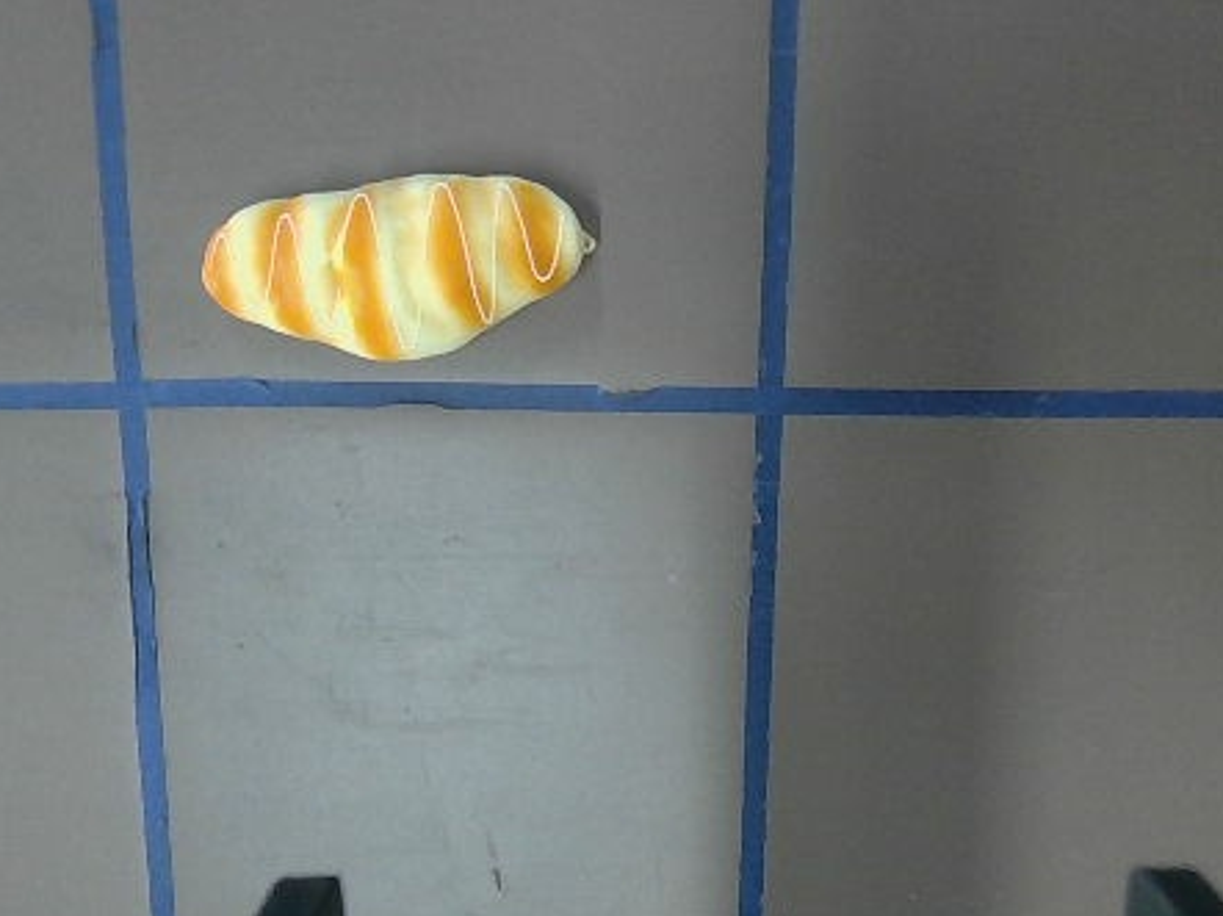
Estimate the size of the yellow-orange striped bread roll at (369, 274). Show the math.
True size ≈ 13.3 cm
Edge pixels: (217, 300), (588, 238)
Size in the image = √((588 - 217)² + (300 - 238)²) = 376 px
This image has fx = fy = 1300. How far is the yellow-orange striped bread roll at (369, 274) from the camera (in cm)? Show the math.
Depth = focal length · true size / size in the image = 1300 · 13.3 / 376 = 46.0 cm
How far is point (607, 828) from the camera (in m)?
0.52
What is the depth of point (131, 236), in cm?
47.3
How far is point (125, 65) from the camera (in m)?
0.46
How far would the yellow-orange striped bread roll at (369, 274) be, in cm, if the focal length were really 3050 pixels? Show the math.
Depth = focal length · true size / size in the image = 3050 · 13.3 / 376 = 107.9 cm
